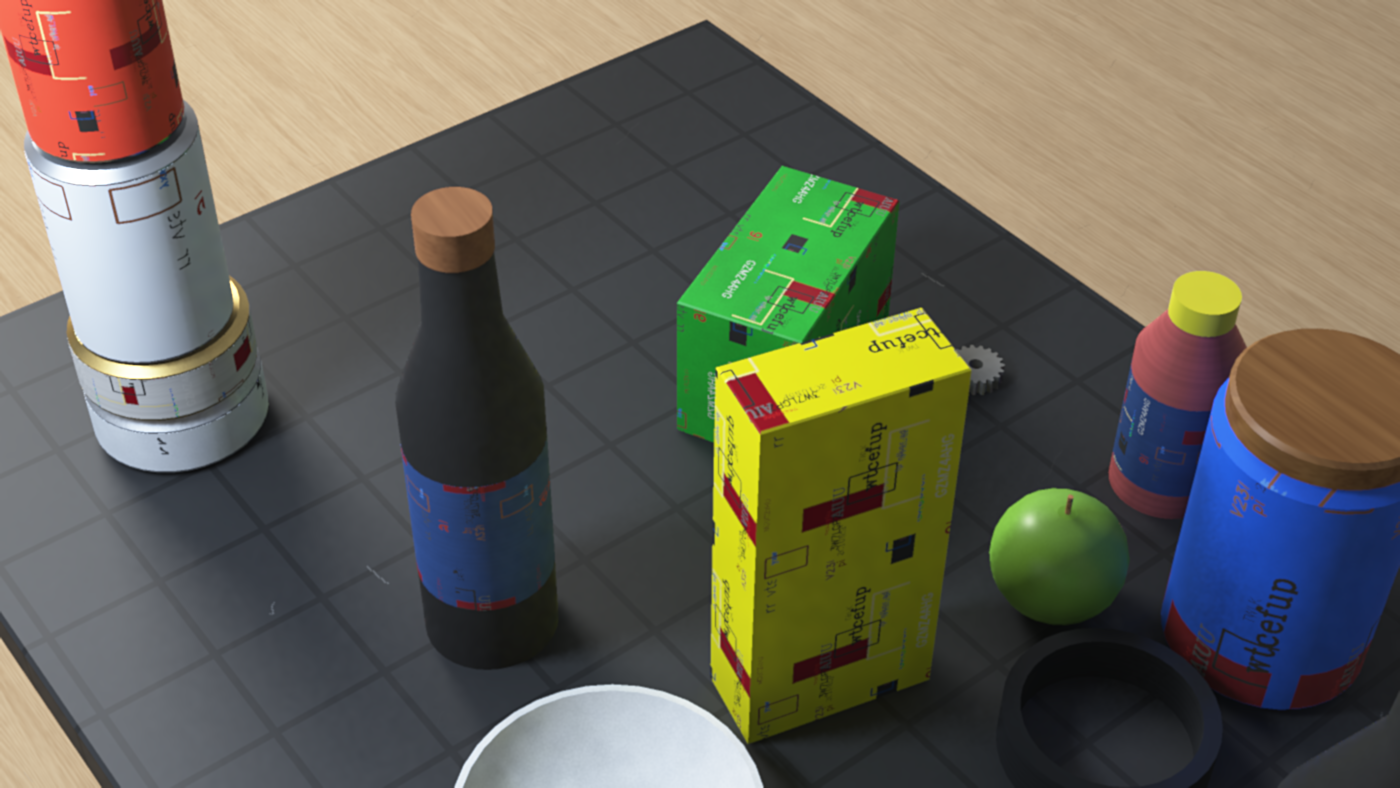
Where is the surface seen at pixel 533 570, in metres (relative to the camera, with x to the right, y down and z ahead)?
(-0.071, 0.075, 0.839)

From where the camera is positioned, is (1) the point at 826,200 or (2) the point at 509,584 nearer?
(2) the point at 509,584

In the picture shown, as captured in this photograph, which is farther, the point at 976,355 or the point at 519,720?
the point at 976,355

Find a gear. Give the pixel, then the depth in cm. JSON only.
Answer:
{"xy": [982, 368], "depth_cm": 100.3}

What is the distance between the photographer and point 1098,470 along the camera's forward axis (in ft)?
3.15

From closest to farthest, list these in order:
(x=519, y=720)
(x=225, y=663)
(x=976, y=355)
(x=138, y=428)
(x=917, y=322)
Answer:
(x=917, y=322) < (x=519, y=720) < (x=225, y=663) < (x=138, y=428) < (x=976, y=355)

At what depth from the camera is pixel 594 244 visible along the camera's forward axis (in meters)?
1.09

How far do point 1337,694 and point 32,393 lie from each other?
642mm

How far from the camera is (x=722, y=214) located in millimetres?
1107

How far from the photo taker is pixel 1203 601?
2.737 ft

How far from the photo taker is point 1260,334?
215.0 centimetres

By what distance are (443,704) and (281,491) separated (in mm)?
156

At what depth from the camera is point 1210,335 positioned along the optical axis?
34.40 inches

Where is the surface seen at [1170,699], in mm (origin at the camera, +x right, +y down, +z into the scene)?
(203, 132, 853)

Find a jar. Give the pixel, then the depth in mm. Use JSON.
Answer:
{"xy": [1291, 521], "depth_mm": 775}

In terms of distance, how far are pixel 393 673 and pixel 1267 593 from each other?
37.3 centimetres

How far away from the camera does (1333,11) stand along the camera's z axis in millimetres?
2627

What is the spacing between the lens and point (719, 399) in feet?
2.45

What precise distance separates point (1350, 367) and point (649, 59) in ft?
1.81
